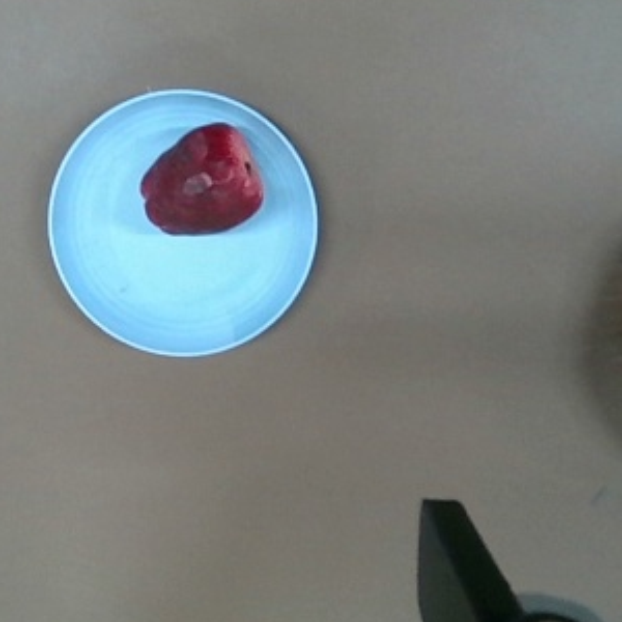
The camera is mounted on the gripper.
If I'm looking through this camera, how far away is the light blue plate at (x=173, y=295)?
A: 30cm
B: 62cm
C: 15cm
B
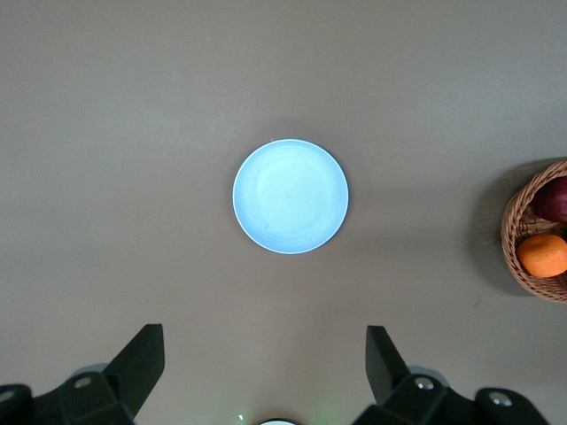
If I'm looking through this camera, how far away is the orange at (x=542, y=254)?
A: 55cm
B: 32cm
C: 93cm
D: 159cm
A
